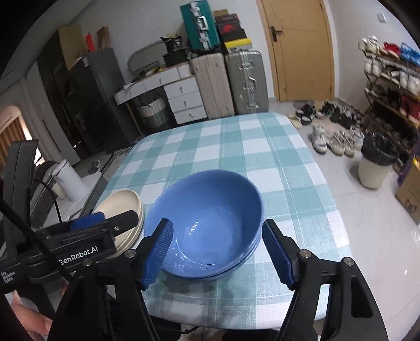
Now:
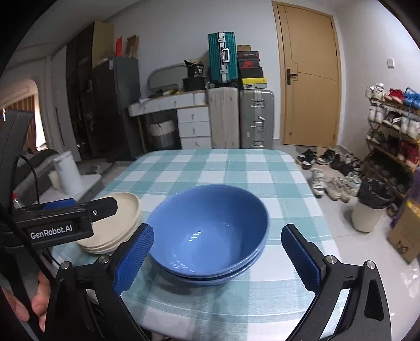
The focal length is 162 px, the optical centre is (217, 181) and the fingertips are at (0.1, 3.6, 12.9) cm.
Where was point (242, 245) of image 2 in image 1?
[243, 228]
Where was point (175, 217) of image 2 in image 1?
[173, 209]
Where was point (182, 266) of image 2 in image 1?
[188, 259]
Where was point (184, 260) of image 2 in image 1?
[189, 254]
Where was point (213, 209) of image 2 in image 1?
[209, 196]
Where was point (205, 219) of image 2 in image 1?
[201, 207]
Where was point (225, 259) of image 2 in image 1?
[229, 245]
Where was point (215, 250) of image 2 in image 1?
[217, 237]
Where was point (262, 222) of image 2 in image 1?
[256, 205]
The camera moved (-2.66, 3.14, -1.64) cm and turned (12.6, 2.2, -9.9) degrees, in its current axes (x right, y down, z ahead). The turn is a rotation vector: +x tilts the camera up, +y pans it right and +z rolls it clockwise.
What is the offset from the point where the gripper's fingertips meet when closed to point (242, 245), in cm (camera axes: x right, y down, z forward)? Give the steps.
Same point in image 1: (243, 228)
Lens distortion: small
Corrected for the turn = (243, 228) rotated by (-12.6, -2.2, 9.9) degrees = (226, 273)
Shift in y = 273 - 245 = 28 px
Pixels from centre = 273 - 181 = 92 px
Depth = (focal length * move down - pixels from centre * move ahead) / shift = (162 * 3.14 - 92 * (-1.64)) / 28 = (508.68 - (-150.88)) / 28 = 659.56 / 28 = 23.6 cm
Right of the camera ≈ 3.9 cm
Down from the camera ≈ 10.0 cm
From the fingertips = (right, down, depth) - fingertips = (3.9, 10.0, 23.6) - (0.1, 3.6, 12.9) = (3.8, 6.4, 10.7) cm
Between the fingers? no
